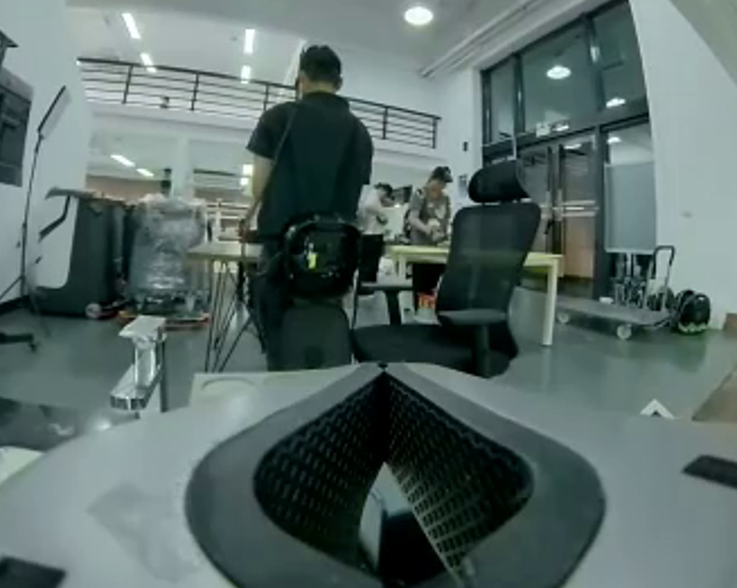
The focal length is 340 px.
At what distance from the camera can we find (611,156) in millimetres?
3781

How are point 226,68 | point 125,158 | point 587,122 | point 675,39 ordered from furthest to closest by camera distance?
1. point 226,68
2. point 125,158
3. point 587,122
4. point 675,39

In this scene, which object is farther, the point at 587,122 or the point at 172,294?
the point at 587,122

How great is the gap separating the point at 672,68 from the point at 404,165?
4.562 m

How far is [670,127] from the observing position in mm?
2694

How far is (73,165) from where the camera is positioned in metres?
2.689

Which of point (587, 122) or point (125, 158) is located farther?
point (125, 158)

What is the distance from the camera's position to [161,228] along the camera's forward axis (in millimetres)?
2295

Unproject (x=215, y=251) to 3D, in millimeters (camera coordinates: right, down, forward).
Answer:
(-694, -172, 1479)

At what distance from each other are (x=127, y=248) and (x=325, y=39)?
520.7cm

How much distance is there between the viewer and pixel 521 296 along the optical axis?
15.654 ft

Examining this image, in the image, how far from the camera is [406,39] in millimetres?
5503

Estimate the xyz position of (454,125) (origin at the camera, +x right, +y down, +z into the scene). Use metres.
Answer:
(1.699, -3.248, 5.971)

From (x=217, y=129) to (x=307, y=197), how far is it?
4822 millimetres

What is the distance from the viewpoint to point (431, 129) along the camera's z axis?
6.425 m

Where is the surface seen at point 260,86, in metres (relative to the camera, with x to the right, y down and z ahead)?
(-2.140, -3.863, 5.550)

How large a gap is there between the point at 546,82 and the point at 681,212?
306.1cm

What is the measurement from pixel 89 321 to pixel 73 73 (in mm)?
2306

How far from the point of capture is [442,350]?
1196 mm

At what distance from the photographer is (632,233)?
3.719m

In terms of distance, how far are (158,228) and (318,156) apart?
186.4 cm

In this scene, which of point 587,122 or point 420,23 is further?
point 420,23

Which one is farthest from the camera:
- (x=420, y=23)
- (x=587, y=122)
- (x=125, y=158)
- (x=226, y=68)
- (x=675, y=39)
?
(x=226, y=68)
